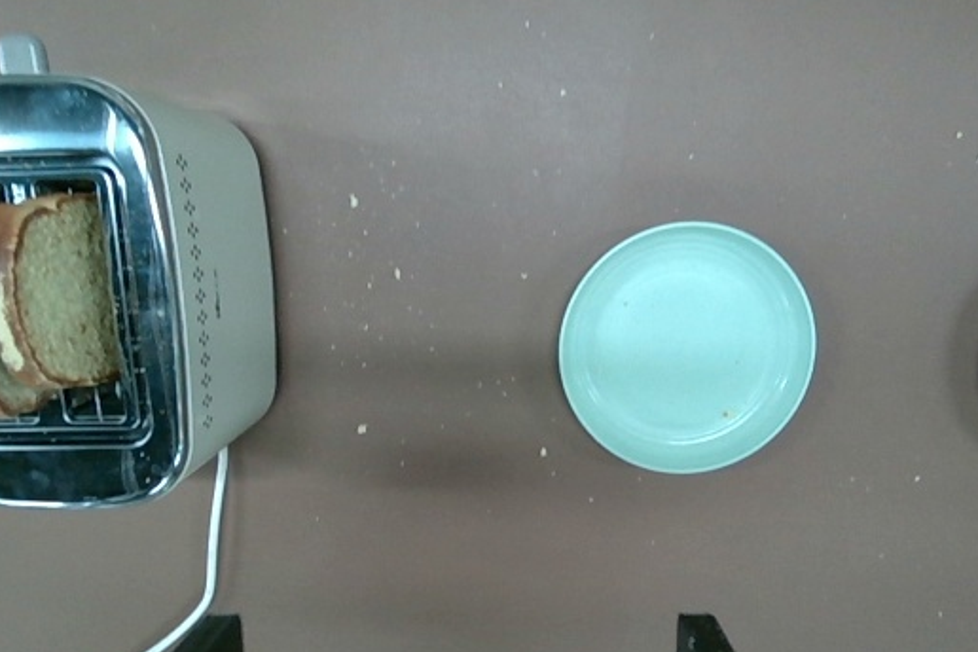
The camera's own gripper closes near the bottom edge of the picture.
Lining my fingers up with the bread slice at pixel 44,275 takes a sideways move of 9.2 in left.
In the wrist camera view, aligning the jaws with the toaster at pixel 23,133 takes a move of 9.9 in left and 6.3 in up.
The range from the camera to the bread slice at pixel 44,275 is 15.1 in.
